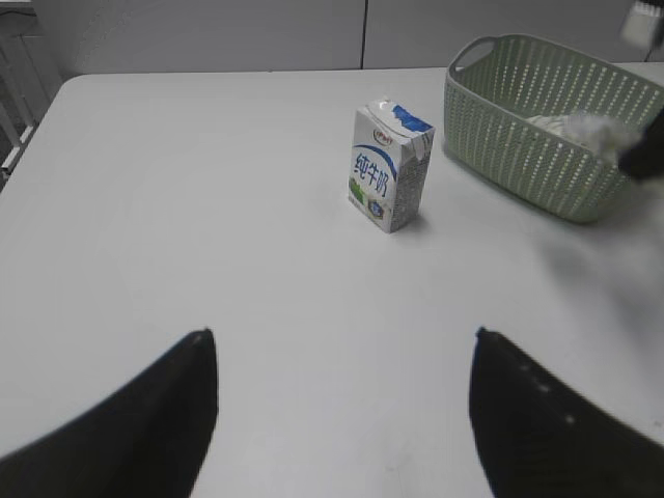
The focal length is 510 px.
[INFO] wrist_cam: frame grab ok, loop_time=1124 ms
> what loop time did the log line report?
The log reported a loop time of 1124 ms.
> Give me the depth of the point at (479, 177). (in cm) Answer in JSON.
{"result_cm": 55.4}
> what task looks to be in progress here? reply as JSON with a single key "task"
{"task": "moving items into or out of the basket"}
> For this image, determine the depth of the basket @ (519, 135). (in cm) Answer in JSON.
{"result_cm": 47.8}
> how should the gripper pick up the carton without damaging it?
Gently, by its sides, no hard squeeze
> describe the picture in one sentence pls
A white table with a small milk carton near the back and a grey-green basket holding something whitish at the right, with a blurry dark gripper-like shape beside it and two dark gripper fingers at the bottom edge.
